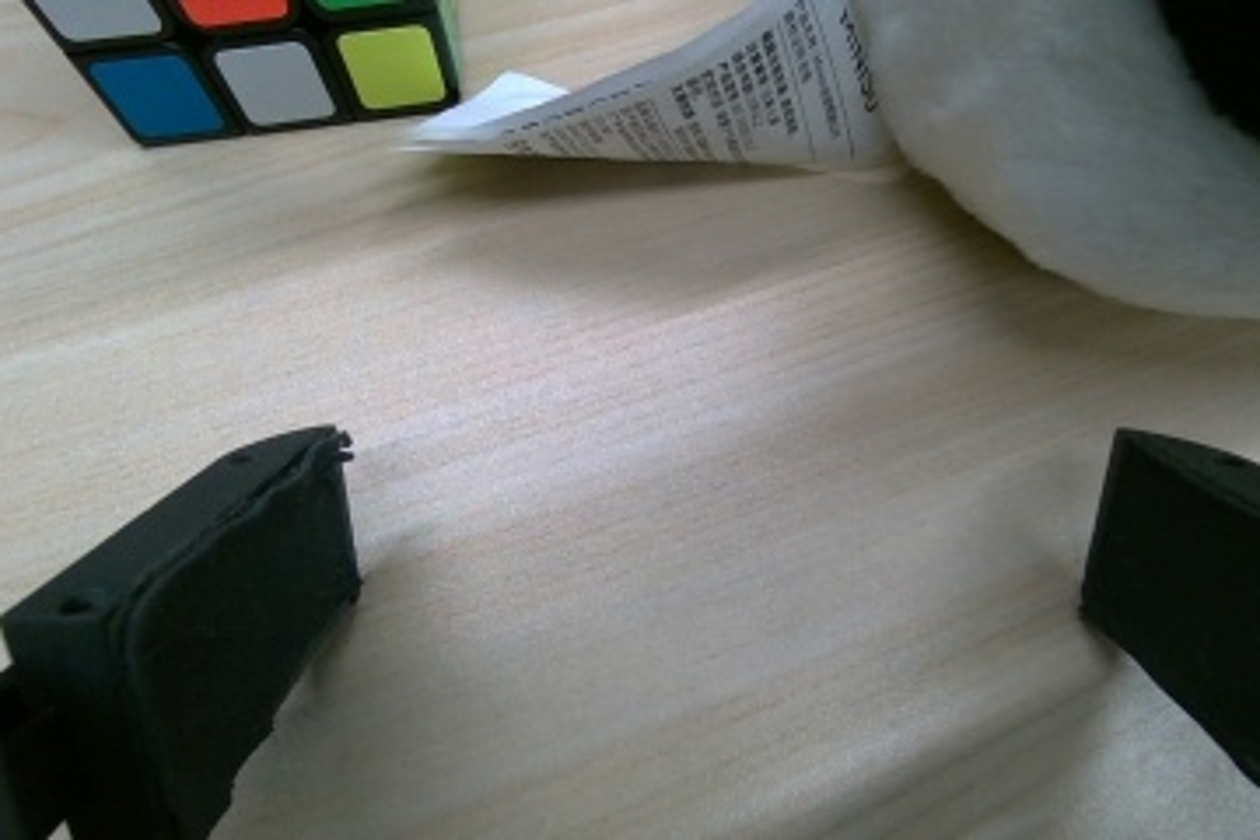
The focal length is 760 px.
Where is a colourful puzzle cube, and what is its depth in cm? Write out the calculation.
Pixel: (204, 68)
Edge pixels: (82, 73), (456, 73)
Size in the image = 456 - 82 = 374 px
Actual size ≈ 5.6 cm
Depth = focal length × actual size / size in the image = 760 × 5.6 / 374 = 11.4 cm
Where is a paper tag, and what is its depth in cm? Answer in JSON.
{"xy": [761, 96], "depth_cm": 10.8}
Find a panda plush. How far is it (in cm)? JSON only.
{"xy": [1156, 131], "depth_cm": 7.4}
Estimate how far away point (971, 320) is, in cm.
11.5
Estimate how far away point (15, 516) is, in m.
0.10
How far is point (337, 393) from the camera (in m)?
0.11
